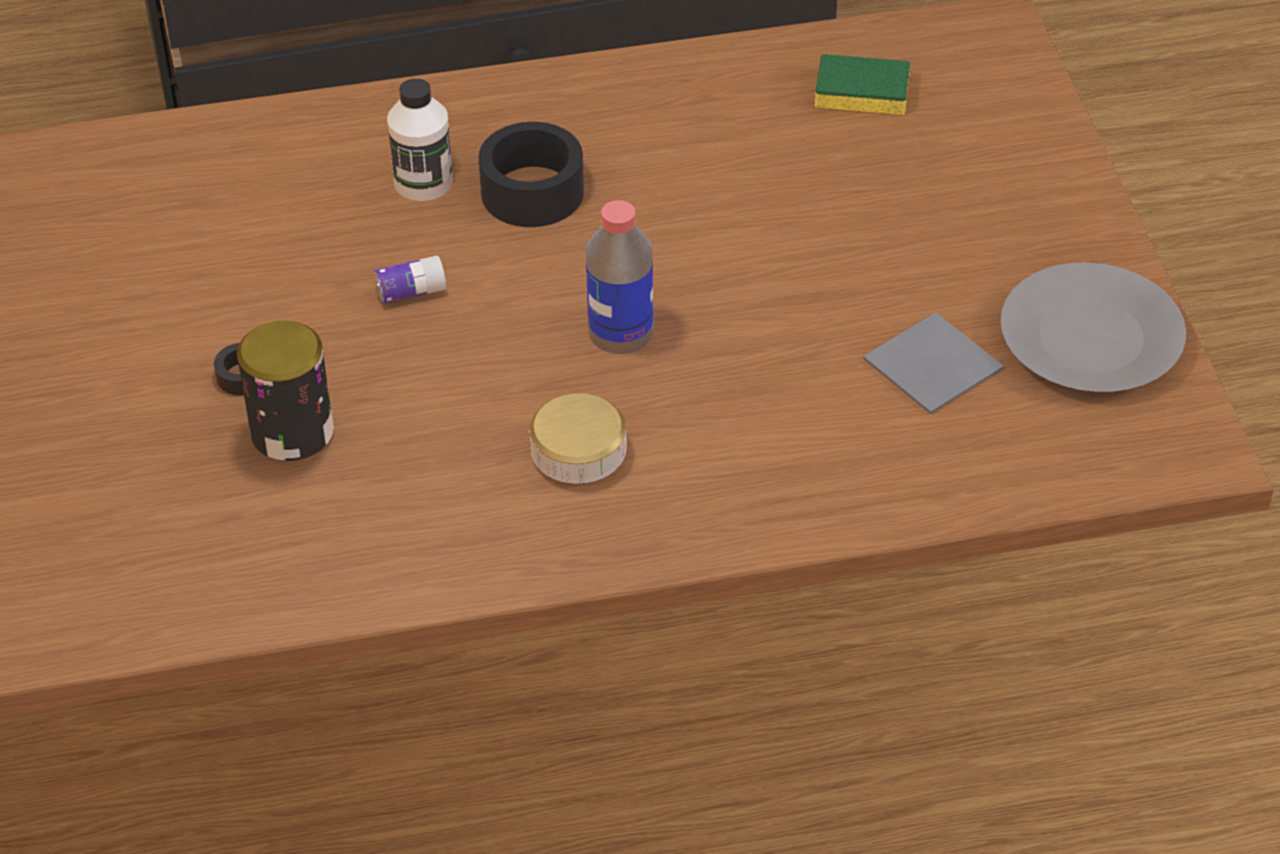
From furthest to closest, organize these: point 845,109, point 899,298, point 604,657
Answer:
point 604,657 > point 845,109 > point 899,298

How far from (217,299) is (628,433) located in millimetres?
427

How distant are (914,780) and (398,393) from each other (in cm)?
80.4

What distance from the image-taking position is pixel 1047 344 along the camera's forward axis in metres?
2.447

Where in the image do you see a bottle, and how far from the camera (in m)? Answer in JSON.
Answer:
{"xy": [619, 282], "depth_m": 2.384}

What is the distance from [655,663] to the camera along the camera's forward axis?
9.804ft

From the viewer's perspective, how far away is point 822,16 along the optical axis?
133.26 inches

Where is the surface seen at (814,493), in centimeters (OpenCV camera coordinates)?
(15.3, 5.8, 232.9)

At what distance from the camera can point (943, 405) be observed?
2399mm

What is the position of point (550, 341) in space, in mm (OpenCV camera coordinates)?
(-83, -79, 2462)

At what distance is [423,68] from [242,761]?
2.988ft

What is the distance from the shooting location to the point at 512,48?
3.296 meters

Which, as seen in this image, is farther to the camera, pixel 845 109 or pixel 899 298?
pixel 845 109

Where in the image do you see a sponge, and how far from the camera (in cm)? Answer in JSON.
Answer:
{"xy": [862, 84], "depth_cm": 267.4}

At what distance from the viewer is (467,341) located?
246.3 centimetres

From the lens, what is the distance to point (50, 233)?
101.20 inches

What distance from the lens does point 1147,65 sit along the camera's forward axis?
3704 millimetres

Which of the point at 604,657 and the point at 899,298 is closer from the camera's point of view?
the point at 899,298

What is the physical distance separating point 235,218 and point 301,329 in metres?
0.304
